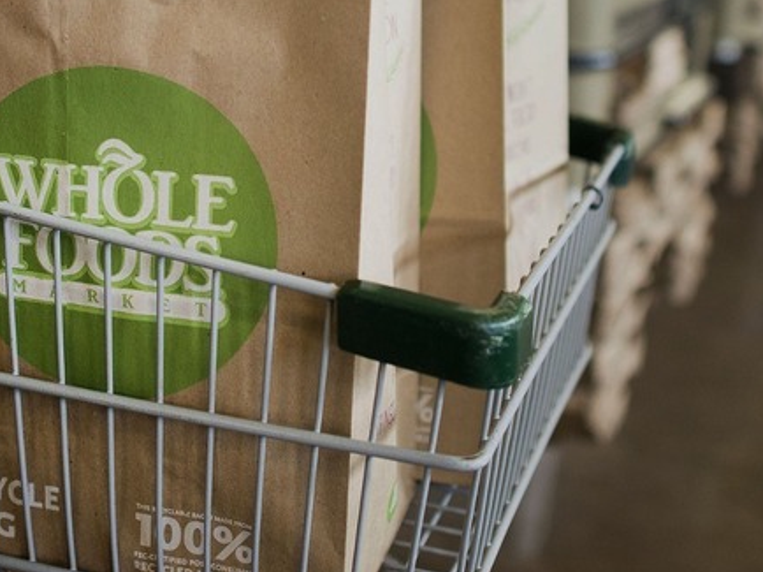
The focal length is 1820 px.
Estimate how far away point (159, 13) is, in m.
0.997
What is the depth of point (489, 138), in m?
1.166
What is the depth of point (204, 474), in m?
1.041
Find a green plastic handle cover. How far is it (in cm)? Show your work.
Location: (436, 333)
Endpoints: (336, 315), (535, 351)
Size in the image = √((535 - 336)² + (351 - 315)²) = 202 px
Real size ≈ 10.5 cm
Depth = focal length · real size / size in the image = 1820 · 10.5 / 202 = 94.6 cm
